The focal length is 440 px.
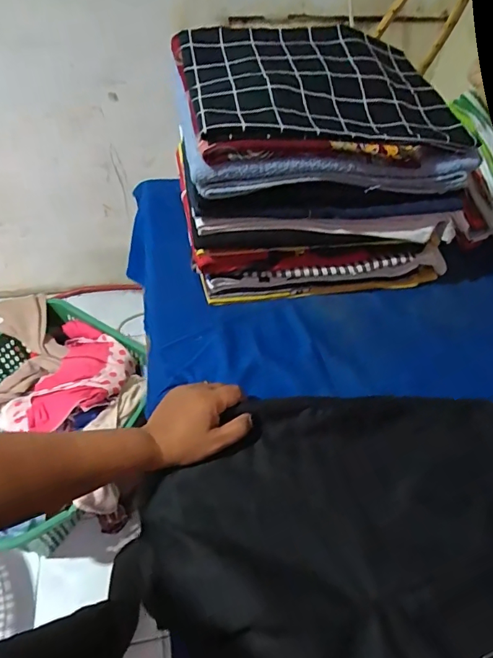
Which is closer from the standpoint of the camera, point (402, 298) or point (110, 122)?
point (402, 298)

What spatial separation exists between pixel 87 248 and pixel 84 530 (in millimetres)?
910

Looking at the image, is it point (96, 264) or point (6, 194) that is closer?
point (6, 194)

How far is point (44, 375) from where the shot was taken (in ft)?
3.619

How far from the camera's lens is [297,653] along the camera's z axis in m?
0.366

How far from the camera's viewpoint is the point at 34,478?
0.360m

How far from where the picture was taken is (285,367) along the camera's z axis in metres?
0.553

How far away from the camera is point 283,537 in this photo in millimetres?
418

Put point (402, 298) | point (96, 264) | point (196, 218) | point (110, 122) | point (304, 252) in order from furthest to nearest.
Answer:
point (96, 264) > point (110, 122) > point (402, 298) > point (304, 252) > point (196, 218)

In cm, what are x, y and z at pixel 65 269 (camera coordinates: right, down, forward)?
(-66.3, -21.6, 161.5)

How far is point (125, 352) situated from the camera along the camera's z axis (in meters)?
1.150

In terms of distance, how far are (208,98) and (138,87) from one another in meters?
0.850

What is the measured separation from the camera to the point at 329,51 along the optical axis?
0.563 m

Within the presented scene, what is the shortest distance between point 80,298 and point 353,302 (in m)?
1.318

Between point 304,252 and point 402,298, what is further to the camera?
point 402,298

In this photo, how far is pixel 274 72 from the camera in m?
0.511

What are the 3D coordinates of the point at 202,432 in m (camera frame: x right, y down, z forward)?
(-0.045, 0.107, 0.455)

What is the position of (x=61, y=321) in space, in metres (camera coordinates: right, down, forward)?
(-0.514, -0.020, 1.228)

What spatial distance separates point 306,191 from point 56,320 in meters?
0.948

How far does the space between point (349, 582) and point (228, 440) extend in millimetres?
171

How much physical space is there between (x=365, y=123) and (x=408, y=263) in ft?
0.712

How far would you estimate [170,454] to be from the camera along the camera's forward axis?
44.5 cm

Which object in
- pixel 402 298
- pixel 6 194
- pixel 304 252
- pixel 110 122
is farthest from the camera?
pixel 6 194
